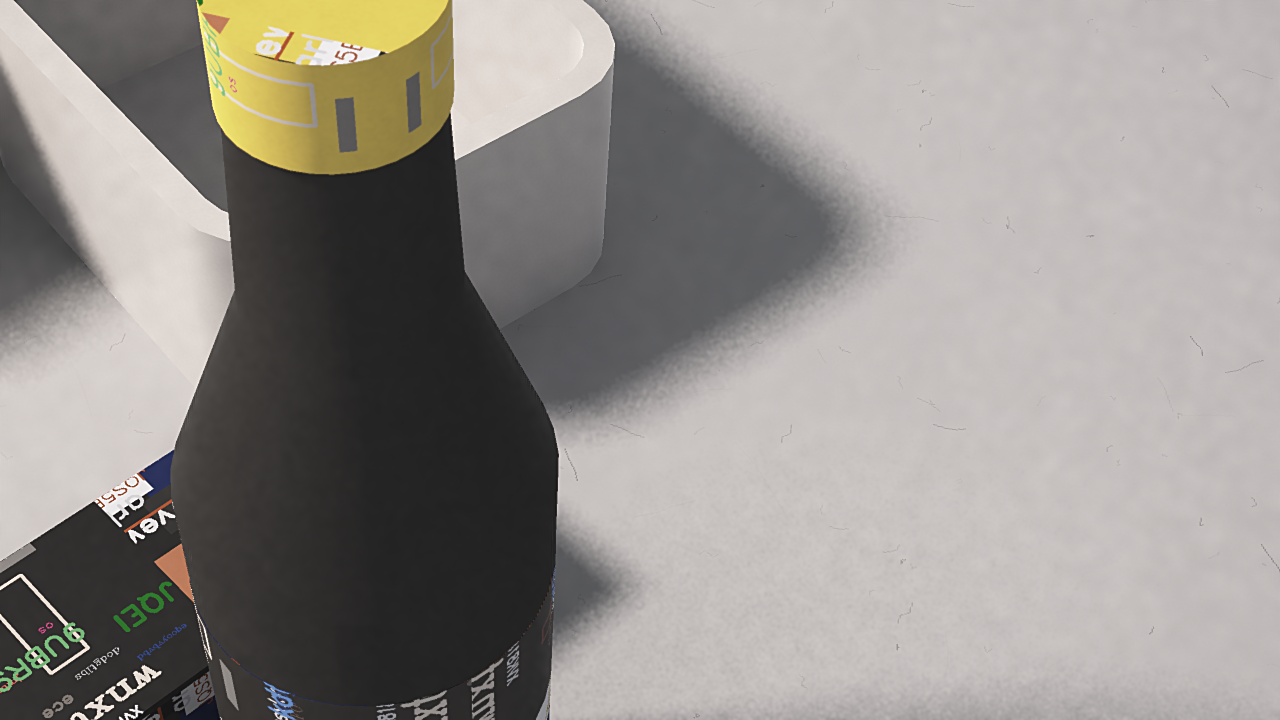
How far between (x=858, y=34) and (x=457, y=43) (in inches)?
5.24

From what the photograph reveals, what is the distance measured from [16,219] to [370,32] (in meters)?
0.326

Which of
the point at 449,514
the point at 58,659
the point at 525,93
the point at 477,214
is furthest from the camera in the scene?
the point at 525,93

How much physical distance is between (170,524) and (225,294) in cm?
5.9

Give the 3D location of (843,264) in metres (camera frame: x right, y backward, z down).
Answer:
(0.056, -0.518, -0.026)

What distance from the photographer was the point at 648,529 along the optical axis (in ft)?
1.496

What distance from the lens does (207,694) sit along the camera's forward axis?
384mm

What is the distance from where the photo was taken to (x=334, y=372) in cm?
25.1

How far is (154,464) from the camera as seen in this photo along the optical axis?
16.18 inches

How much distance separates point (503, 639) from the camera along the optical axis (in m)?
0.294

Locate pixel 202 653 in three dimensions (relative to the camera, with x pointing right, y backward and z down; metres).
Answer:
(-0.089, -0.381, 0.060)

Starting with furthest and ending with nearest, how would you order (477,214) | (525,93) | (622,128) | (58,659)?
(622,128) → (525,93) → (477,214) → (58,659)

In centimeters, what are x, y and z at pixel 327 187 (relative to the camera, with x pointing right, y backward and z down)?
(-3.8, -22.7, -2.1)

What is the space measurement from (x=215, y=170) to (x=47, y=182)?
0.049 meters

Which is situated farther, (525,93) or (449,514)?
(525,93)

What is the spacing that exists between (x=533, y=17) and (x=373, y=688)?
0.244 m

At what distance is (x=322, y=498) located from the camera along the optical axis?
26.2 centimetres

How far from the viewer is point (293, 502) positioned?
0.263 meters

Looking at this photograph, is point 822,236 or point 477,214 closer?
point 477,214

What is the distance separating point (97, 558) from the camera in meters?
0.394

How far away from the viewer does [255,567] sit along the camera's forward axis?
0.890 feet
